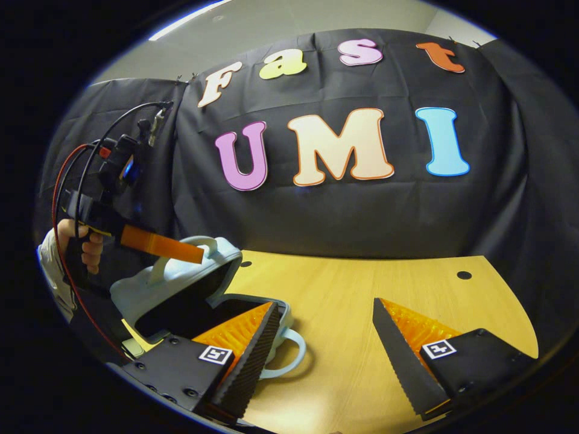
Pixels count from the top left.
- how much farther pixel (368,214) is than the worktop at (360,313): 24.2 centimetres.
- nearer to lens (pixel (291,235) / pixel (412,133)): Pixel (412,133).
- pixel (363,155) distance from viewpoint: 63.6 centimetres.
- pixel (385,237) depth value: 66.3 centimetres.
